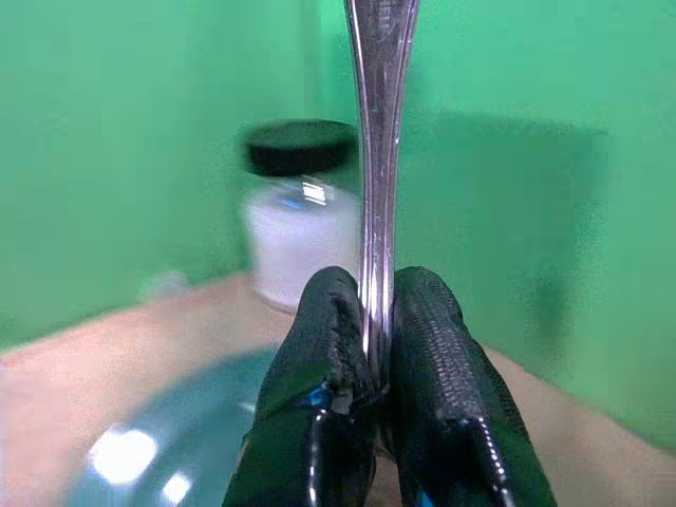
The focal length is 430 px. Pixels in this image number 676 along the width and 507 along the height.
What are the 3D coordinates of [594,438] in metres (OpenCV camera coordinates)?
(0.161, 0.120, 0.269)

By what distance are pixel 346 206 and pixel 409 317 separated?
30.0cm

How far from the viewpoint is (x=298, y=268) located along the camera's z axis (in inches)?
14.72

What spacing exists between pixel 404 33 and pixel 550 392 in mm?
290

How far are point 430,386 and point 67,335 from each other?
0.41 m

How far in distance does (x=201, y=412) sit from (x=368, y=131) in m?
0.24

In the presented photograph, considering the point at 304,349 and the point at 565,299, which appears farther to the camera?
the point at 565,299

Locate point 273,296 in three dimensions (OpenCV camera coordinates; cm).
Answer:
(-6.1, 4.3, 39.6)

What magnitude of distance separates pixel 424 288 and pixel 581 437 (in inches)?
10.26

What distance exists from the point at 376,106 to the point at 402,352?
4.9cm

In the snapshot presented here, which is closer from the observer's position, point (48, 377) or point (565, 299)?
point (565, 299)

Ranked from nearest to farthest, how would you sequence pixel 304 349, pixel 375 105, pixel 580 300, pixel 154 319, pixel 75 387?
pixel 304 349 → pixel 375 105 → pixel 580 300 → pixel 75 387 → pixel 154 319

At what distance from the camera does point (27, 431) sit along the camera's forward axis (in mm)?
294

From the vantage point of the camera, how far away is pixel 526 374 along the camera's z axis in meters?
0.31

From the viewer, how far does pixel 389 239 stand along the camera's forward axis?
8.8 centimetres

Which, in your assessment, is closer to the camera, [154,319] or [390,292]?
[390,292]

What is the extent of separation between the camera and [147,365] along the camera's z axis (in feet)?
1.12

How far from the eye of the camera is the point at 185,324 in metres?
0.39

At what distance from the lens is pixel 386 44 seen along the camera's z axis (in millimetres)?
85

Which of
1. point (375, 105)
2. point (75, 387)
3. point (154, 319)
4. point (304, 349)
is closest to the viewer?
point (304, 349)

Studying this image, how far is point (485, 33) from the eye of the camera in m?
0.25

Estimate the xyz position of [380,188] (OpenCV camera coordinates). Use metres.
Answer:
(0.009, -0.012, 0.088)

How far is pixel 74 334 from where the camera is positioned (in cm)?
38.2
